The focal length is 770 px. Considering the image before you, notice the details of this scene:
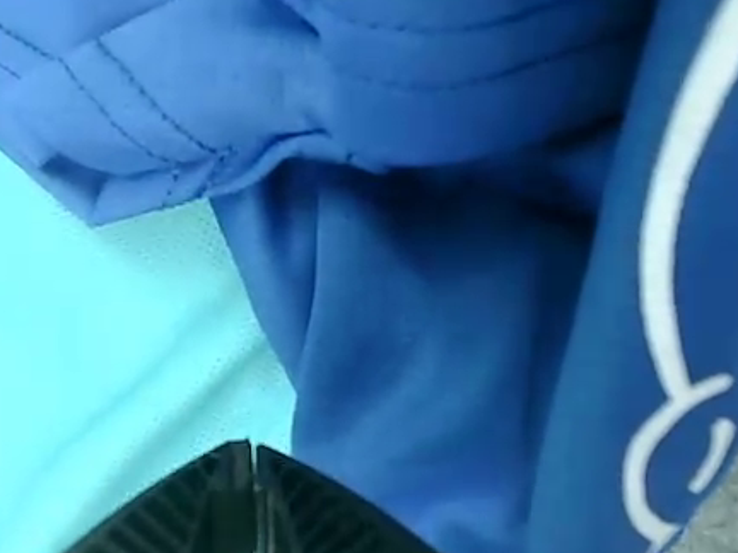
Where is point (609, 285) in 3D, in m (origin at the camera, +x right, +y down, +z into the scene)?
(0.028, 0.001, 0.093)

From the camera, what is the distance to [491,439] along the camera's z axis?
0.413 ft

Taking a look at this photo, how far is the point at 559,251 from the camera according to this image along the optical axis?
12.8 cm

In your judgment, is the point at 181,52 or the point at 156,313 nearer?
the point at 181,52

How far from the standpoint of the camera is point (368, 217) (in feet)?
0.41

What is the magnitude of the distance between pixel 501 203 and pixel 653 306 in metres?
0.04

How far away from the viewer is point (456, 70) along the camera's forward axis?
9.2 centimetres

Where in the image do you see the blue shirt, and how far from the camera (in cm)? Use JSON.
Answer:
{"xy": [434, 261], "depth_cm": 12.8}

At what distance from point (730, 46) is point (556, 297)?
53mm

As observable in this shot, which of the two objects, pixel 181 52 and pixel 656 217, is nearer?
pixel 656 217

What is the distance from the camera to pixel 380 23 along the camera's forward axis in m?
0.09

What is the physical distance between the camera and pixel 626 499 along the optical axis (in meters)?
0.10

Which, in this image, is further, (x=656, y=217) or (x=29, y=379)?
(x=29, y=379)

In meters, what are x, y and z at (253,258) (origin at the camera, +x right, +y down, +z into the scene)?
(-0.020, -0.003, 0.133)

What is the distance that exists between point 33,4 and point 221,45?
0.05m

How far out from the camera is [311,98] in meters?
0.12

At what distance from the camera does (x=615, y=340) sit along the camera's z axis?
0.308 feet

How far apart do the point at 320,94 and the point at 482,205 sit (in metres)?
0.03
